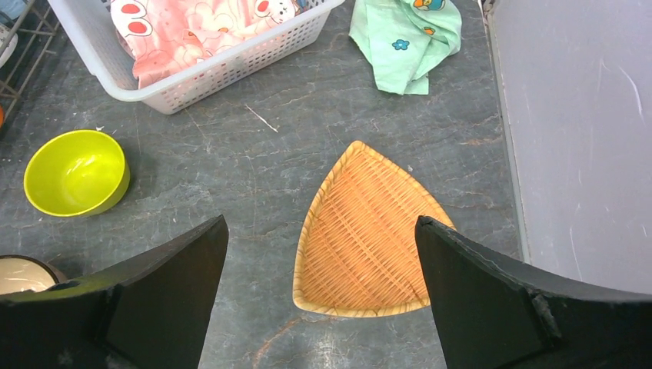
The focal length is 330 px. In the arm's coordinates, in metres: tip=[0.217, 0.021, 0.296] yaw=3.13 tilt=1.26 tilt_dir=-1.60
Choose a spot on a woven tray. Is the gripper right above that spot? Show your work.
Woven tray: pixel (361, 231)
Going straight down, the gripper lands at: (310, 277)
Error right in the picture ≈ 0.067 m
Error up in the picture ≈ 0.064 m
Picture right, in the arm's axes = (cos(yaw), sin(yaw)) = (cos(3.13), sin(3.13)) = (-1.000, 0.012)
Picture up, in the arm's axes = (-sin(yaw), cos(yaw)) = (-0.012, -1.000)
Move = error right × picture right + error up × picture up = 0.067 × (-1.000, 0.012) + 0.064 × (-0.012, -1.000) = (-0.068, -0.063) m
New position = tip + move = (0.217, 0.021) + (-0.068, -0.063) = (0.149, -0.042) m
Length of the move = √((-0.068)² + (-0.063)²) = 0.093 m
Lined up (within 0.02 m)? 0.093 ≥ 0.02, so no
